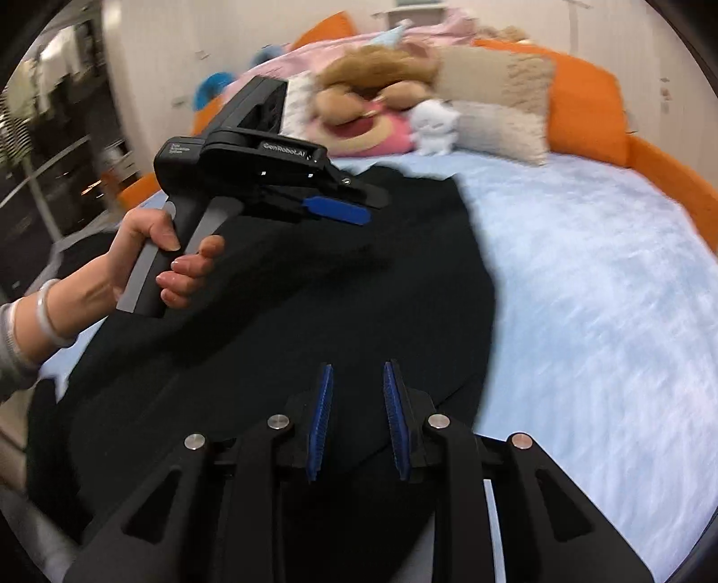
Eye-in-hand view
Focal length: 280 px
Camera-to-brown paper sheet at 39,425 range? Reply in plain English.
The camera can't see the brown paper sheet from here.
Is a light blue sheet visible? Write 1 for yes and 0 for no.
1
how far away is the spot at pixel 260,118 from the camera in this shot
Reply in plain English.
Looking through the camera, the spot at pixel 260,118 is about 7.5 in away.
